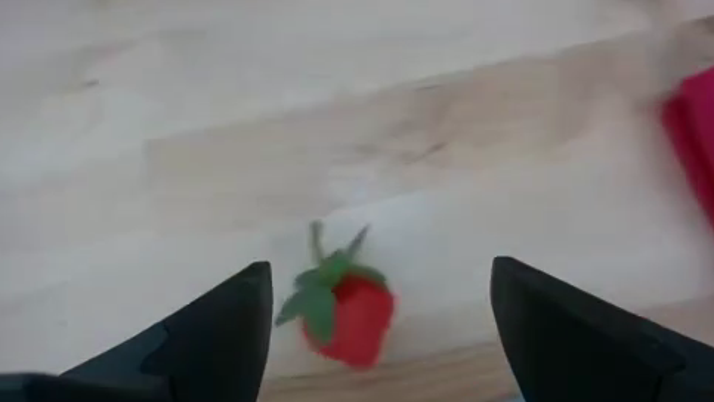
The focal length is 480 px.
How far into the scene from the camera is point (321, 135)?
0.625 feet

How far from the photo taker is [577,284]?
0.598ft

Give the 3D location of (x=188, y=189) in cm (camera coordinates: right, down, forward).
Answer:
(-6.6, -0.4, 18.5)

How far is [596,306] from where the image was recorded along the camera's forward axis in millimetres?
81

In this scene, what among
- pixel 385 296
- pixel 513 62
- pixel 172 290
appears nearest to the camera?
pixel 385 296

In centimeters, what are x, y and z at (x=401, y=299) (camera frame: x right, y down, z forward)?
(1.6, 3.6, 17.9)

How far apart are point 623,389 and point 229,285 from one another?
0.066 metres

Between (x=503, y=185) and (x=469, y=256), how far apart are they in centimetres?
3.1

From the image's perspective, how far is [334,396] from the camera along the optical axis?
173 mm

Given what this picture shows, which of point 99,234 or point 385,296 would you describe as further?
point 99,234

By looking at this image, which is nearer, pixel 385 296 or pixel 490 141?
pixel 385 296

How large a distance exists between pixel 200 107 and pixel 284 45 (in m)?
0.043

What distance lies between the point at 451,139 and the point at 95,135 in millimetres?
143

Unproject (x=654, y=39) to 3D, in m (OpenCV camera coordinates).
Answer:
(0.122, -0.067, 0.200)

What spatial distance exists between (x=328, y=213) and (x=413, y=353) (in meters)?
0.060

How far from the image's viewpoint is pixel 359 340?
149 mm

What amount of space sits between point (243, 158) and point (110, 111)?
5.9cm

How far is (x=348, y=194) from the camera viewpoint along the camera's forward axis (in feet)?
0.612

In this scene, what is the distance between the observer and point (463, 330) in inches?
7.01

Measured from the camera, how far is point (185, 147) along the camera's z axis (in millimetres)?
188

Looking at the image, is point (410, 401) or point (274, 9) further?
point (274, 9)

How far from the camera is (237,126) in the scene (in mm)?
190

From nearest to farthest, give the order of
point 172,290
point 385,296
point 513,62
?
point 385,296
point 172,290
point 513,62
